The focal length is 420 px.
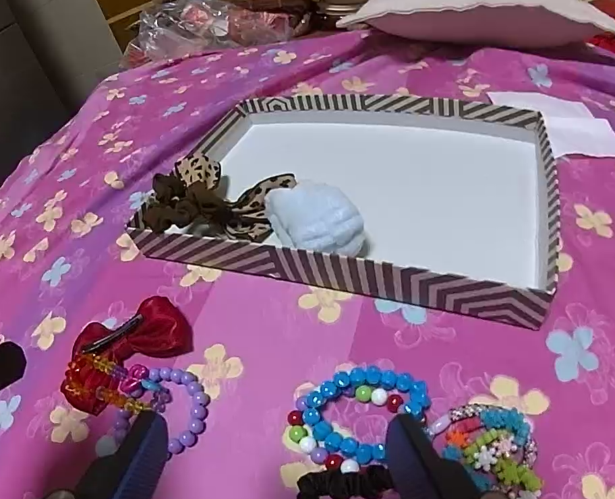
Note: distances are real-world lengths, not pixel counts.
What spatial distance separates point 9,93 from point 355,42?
3.902ft

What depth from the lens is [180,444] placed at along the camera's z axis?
0.215 m

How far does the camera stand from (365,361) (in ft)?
0.781

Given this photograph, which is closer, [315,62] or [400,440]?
[400,440]

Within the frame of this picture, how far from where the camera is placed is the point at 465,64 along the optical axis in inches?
20.16

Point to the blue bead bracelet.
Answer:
(359, 411)

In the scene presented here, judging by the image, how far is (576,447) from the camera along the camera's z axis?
169 mm

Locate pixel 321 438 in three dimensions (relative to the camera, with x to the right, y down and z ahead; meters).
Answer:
(0.008, 0.099, 0.201)

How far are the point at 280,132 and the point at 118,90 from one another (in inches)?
18.99

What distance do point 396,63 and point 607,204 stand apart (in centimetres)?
35.3

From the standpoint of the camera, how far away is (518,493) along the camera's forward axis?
0.508 ft

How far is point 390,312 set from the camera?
26.0 cm

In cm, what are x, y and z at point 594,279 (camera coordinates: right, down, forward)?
(20.2, 1.2, 23.9)

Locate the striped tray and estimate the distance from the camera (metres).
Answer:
(346, 273), 0.259 metres

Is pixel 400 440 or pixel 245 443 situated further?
pixel 245 443

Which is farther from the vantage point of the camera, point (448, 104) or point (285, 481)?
point (448, 104)

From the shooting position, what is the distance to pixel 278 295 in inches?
11.38

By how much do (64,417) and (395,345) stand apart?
24.2 cm

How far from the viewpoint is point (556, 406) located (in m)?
0.188
